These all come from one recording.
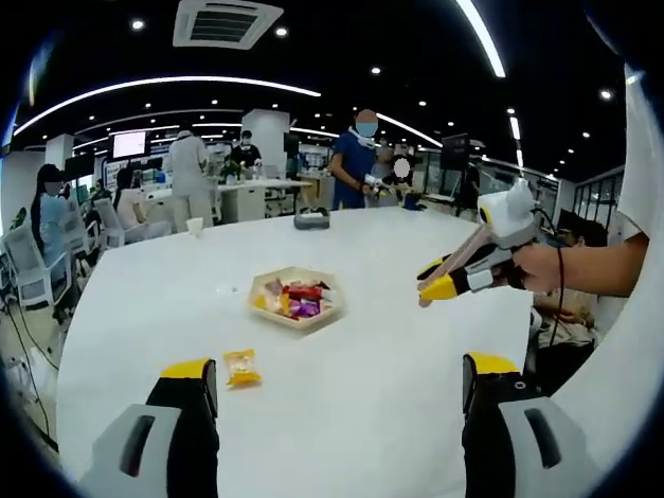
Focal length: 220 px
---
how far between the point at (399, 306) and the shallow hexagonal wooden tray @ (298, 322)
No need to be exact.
24 cm.
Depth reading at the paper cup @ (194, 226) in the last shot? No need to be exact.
76 cm.
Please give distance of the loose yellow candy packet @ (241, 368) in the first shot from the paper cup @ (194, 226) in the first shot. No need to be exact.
68 cm.
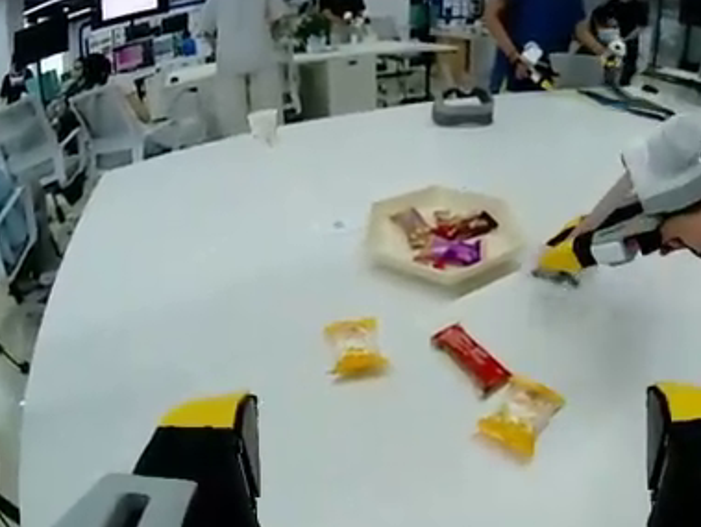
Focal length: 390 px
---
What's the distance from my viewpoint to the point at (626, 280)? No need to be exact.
40 cm.
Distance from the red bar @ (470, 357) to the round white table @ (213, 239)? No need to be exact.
42 cm.
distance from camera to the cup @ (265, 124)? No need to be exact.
87 cm.
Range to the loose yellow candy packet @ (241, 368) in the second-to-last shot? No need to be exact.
27 cm.
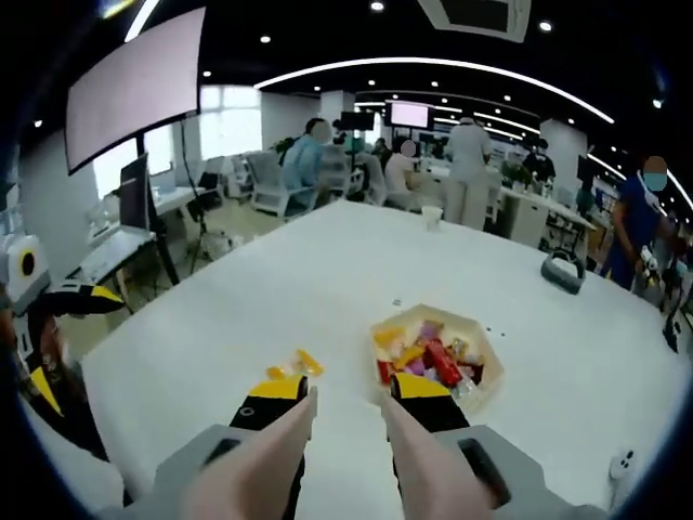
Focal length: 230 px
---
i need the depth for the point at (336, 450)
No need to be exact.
21 cm.
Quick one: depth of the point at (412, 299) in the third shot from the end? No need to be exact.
52 cm.
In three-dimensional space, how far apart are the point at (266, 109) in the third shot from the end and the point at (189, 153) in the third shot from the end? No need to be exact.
423 cm.
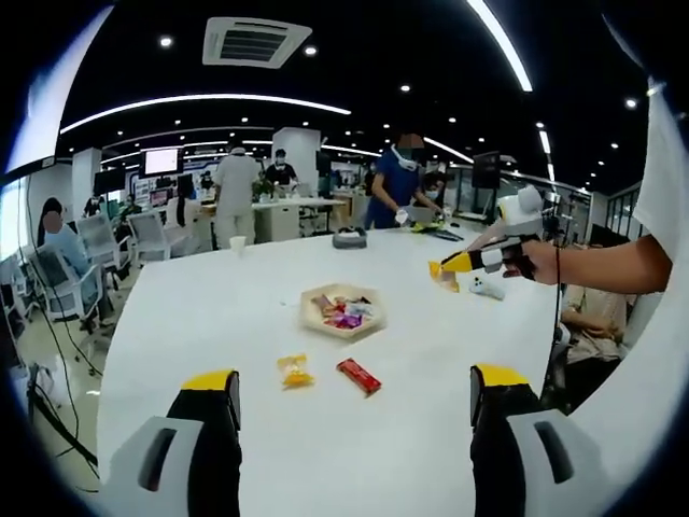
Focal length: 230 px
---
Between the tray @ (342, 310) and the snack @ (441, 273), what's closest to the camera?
The snack.
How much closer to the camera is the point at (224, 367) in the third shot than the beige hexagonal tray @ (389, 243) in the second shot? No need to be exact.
22 cm.
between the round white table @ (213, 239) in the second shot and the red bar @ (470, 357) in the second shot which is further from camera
The round white table.
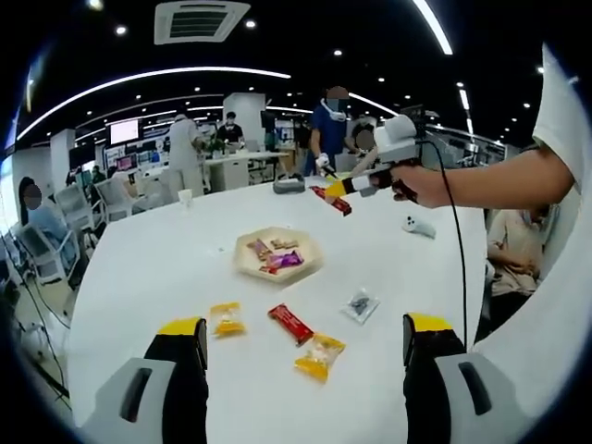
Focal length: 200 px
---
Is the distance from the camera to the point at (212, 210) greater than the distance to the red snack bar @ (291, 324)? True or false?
True.
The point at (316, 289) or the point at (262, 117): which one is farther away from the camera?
The point at (262, 117).
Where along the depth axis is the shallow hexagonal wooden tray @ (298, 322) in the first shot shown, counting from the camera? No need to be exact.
37 cm.
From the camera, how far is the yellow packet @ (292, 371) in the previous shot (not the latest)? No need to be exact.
34 cm.
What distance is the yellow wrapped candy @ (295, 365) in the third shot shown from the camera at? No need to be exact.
31 cm.
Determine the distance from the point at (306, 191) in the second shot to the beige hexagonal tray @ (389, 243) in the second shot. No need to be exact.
23 cm.
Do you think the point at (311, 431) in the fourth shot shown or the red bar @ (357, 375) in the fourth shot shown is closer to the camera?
The point at (311, 431) in the fourth shot shown.
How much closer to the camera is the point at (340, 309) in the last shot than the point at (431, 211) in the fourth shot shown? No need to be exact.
142 cm.
